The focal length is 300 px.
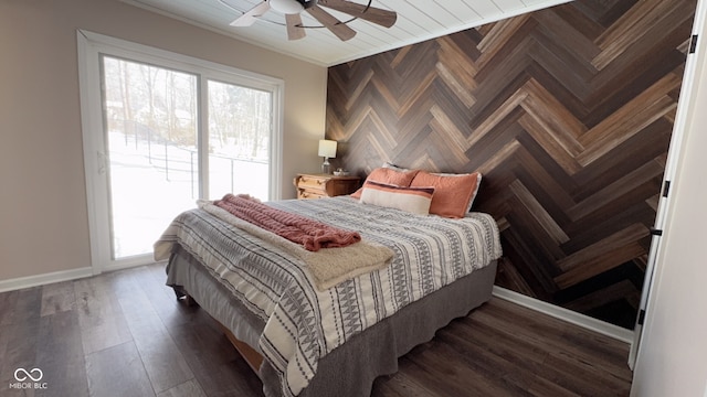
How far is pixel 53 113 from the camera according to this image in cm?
244

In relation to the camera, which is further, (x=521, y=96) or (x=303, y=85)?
(x=303, y=85)

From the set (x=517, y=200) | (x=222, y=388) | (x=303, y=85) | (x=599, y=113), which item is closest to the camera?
(x=222, y=388)

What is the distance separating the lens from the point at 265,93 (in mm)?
3828

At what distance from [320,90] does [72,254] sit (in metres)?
3.31

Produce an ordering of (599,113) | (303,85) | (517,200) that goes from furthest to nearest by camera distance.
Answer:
(303,85) → (517,200) → (599,113)

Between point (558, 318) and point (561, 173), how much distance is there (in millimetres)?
1171

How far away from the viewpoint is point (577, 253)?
2371 mm

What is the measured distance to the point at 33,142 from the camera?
2.38 meters

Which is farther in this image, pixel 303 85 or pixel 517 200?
pixel 303 85

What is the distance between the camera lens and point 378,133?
3738 mm

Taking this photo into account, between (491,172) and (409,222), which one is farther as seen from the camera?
(491,172)

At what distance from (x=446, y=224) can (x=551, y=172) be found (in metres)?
1.03

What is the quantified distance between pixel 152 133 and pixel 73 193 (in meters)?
0.85

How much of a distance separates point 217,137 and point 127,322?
2.13 meters

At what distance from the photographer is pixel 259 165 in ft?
12.9

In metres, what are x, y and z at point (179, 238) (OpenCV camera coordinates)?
(-1.25, 0.29, 2.15)

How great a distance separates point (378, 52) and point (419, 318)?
309 centimetres

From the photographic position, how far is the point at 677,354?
0.91 m

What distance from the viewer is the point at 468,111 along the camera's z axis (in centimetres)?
289

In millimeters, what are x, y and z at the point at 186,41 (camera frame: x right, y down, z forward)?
(-1699, -1598, 3049)

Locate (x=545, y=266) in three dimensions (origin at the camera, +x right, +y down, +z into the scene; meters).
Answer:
(1.61, 0.57, 2.52)

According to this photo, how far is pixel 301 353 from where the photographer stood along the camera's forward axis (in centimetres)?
116
